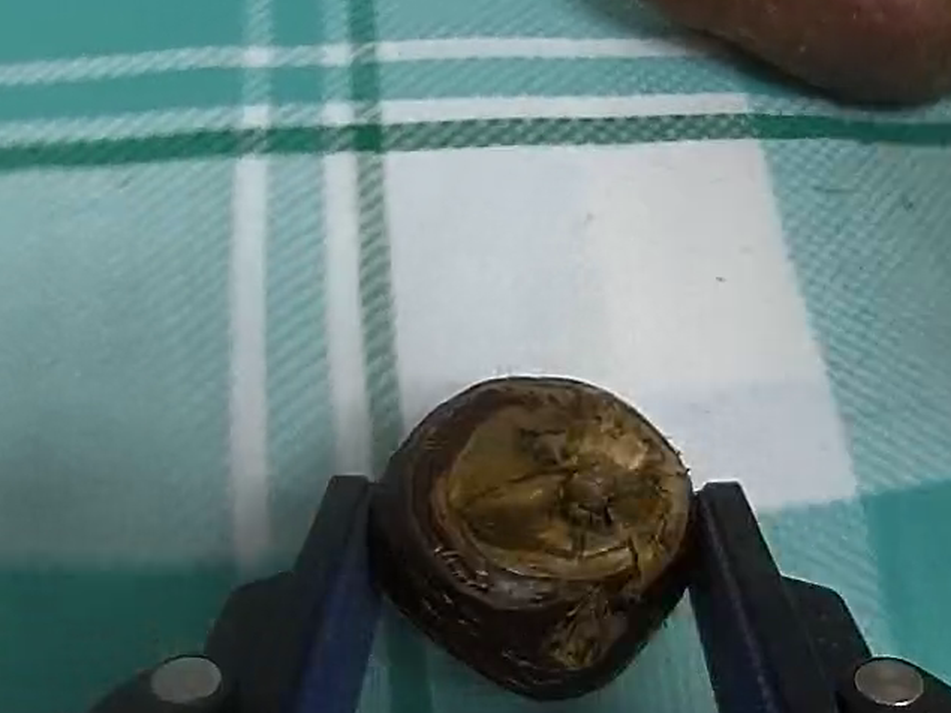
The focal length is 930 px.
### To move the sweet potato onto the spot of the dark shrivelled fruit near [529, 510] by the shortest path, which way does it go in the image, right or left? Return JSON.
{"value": "left"}

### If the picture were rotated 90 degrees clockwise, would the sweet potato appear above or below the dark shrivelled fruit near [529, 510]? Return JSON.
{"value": "below"}

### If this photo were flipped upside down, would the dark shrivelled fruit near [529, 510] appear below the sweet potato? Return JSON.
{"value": "no"}

